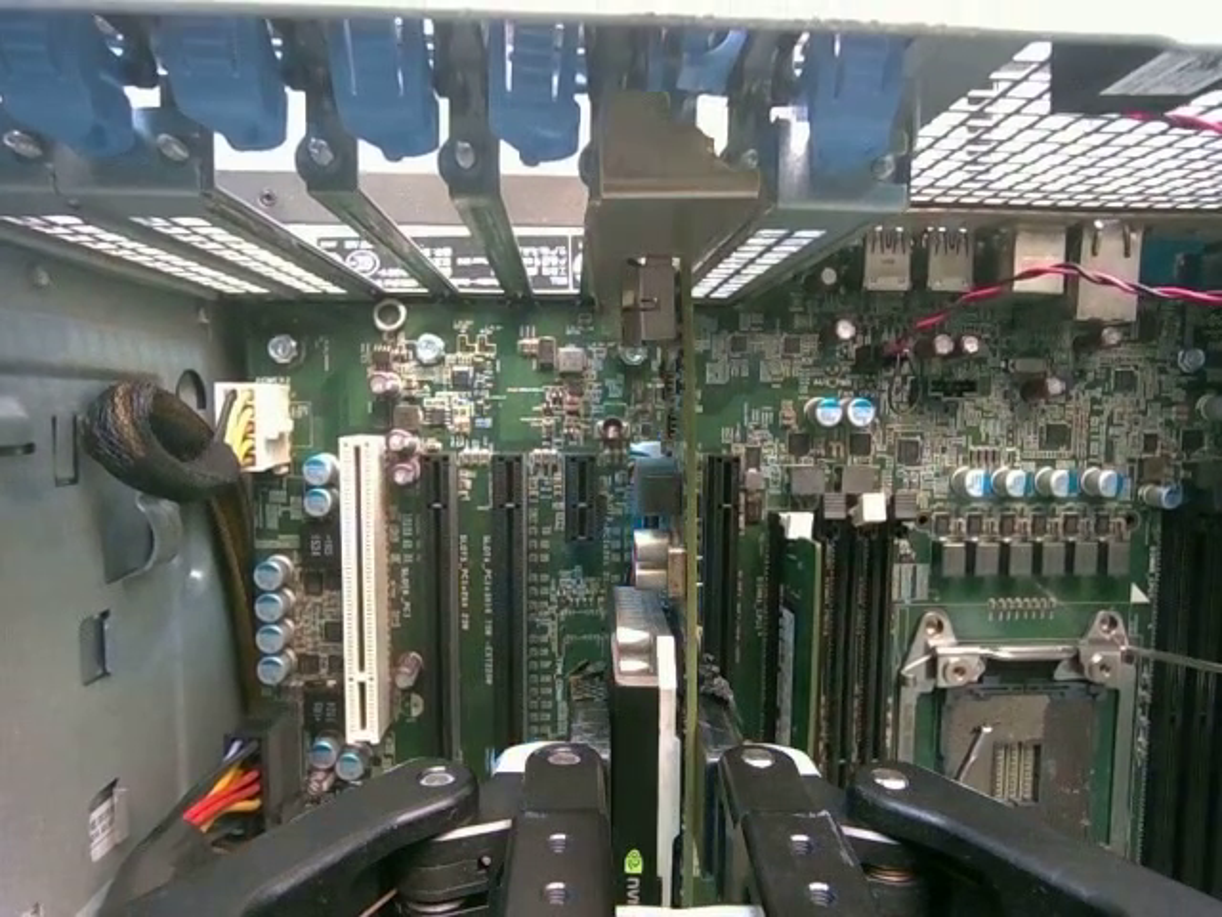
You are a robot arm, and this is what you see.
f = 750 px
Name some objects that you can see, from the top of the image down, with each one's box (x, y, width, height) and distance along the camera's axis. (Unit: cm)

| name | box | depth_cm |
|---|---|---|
| blue plastic clip | [0, 13, 136, 144] | 9.1 |
| blue plastic clip | [155, 15, 131, 136] | 9.3 |
| blue plastic clip | [327, 19, 112, 141] | 9.4 |
| blue plastic clip | [487, 23, 93, 141] | 9.4 |
| blue plastic clip | [678, 29, 69, 67] | 9.7 |
| blue plastic clip | [645, 29, 33, 63] | 10.4 |
| blue plastic clip | [802, 32, 107, 146] | 9.6 |
| green motherboard | [248, 283, 968, 569] | 22.8 |
| black cable bundle | [82, 382, 178, 329] | 15.3 |
| white expansion slot | [340, 436, 51, 309] | 20.7 |
| black cable bundle | [99, 743, 159, 174] | 16.8 |

